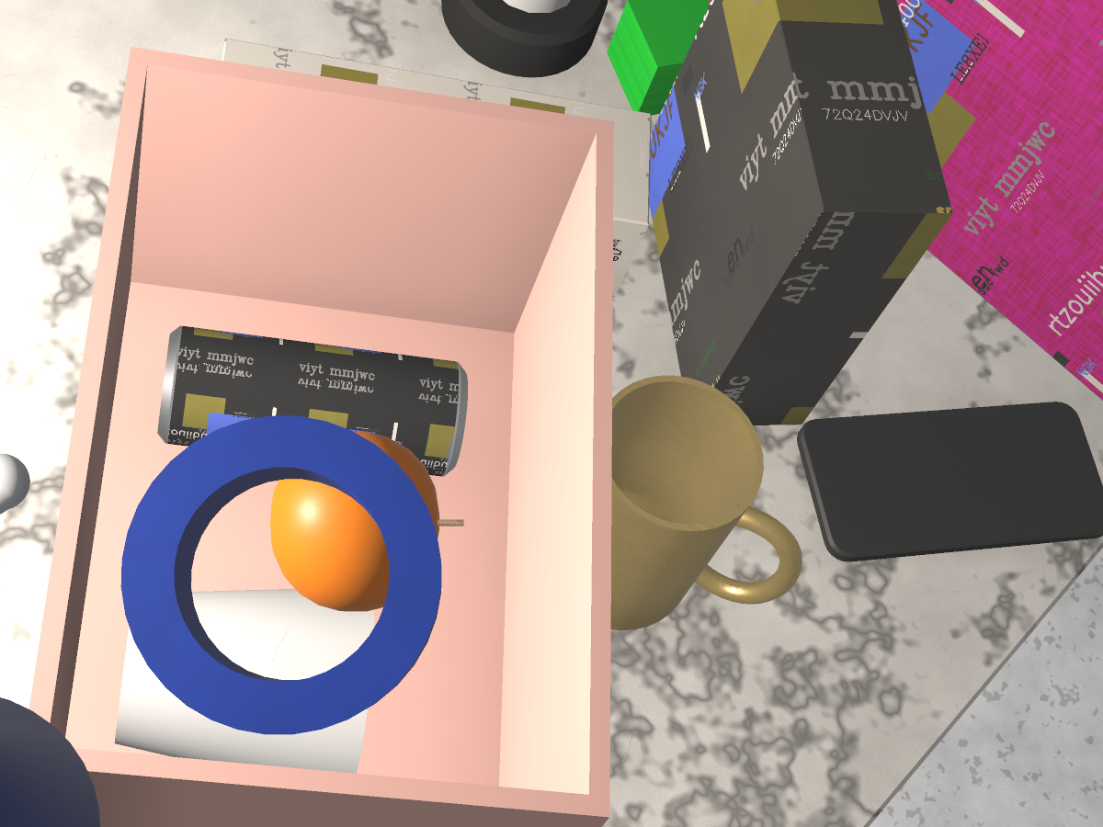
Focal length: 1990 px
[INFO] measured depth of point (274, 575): 34.9 inches
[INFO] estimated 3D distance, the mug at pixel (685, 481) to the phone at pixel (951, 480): 6.0 inches
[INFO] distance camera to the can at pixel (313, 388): 34.5 inches
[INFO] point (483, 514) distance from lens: 36.4 inches
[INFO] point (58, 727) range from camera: 29.2 inches
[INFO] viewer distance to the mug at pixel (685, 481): 36.0 inches
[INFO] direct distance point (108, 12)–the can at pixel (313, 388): 10.5 inches
